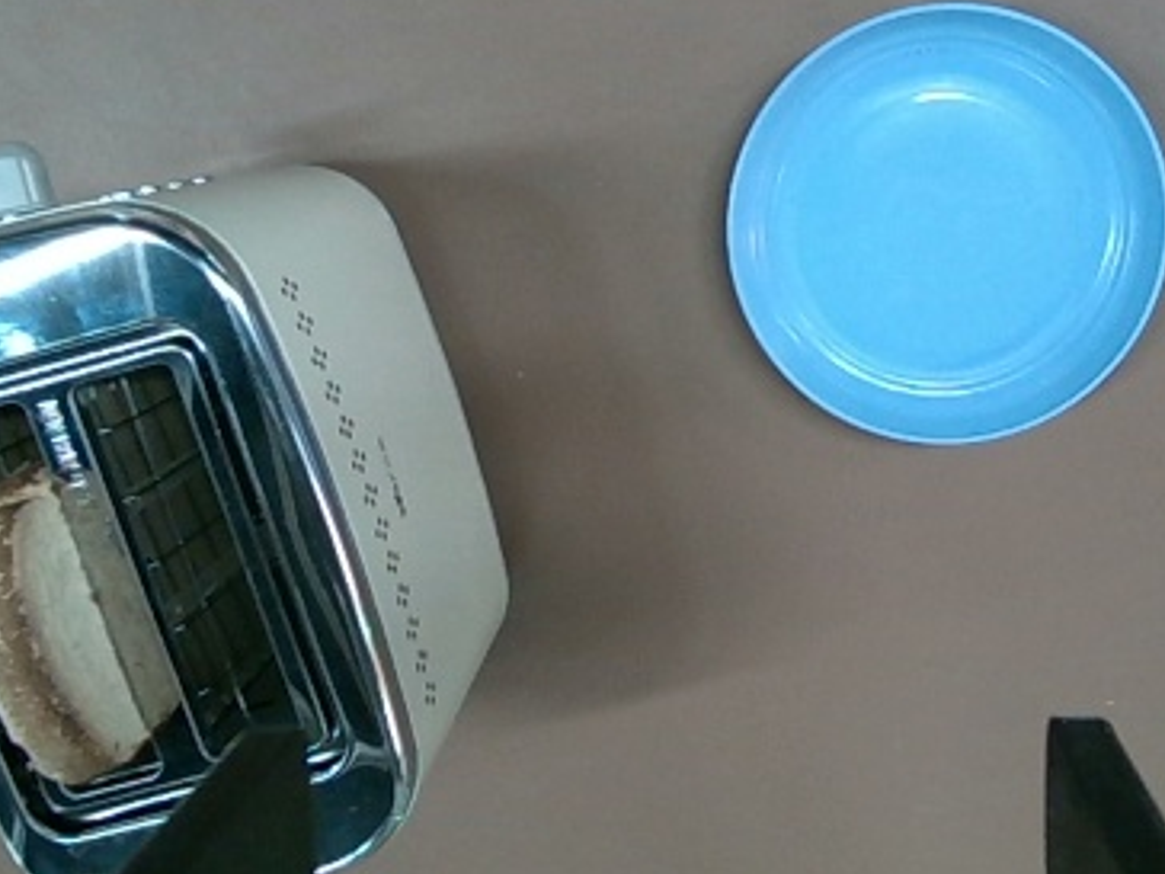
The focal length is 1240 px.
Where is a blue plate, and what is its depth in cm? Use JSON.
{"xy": [952, 216], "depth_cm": 56.7}
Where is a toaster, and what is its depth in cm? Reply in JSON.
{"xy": [212, 350], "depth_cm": 40.3}
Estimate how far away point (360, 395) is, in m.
0.46
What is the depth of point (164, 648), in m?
0.42
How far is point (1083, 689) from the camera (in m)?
0.61
